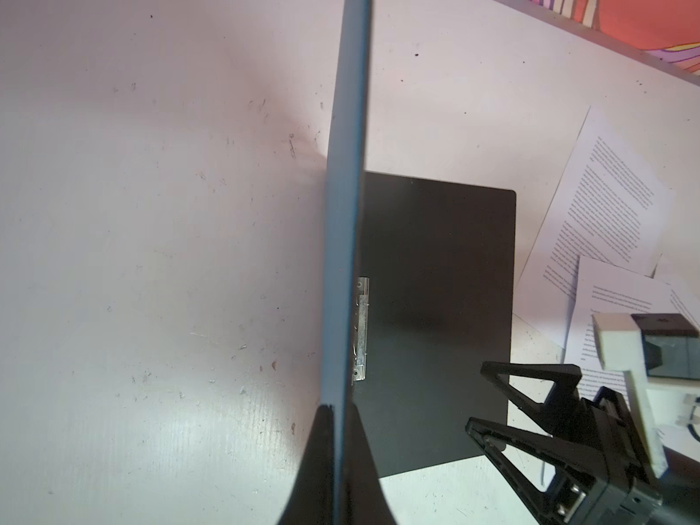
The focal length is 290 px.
which nearer the surface at [212, 277] vs the surface at [536, 40]	the surface at [212, 277]
the surface at [283, 460] range from camera	283 mm
camera range to the surface at [249, 189]	265 mm
depth reading for the surface at [25, 69]	203 mm
